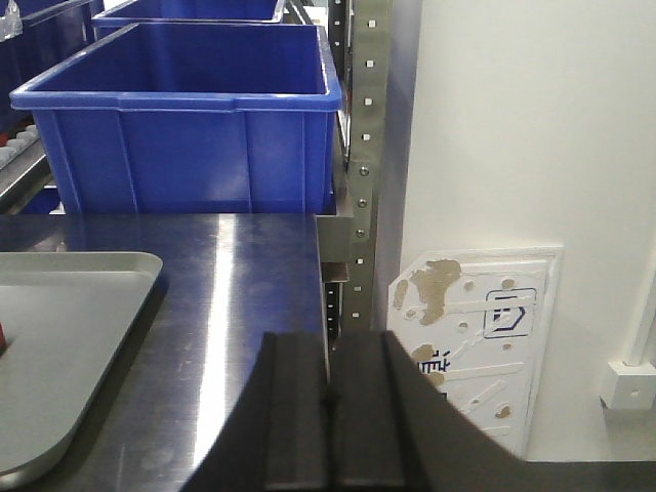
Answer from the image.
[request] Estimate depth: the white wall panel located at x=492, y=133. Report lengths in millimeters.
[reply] About 784 millimeters.
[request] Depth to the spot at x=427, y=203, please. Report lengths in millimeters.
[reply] About 823 millimeters.
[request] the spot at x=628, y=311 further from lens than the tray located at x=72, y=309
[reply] Yes.
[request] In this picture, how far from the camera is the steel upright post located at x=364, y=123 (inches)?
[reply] About 27.4 inches.
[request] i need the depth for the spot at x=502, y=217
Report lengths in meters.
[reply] About 0.843 meters.
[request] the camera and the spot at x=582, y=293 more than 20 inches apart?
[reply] Yes.
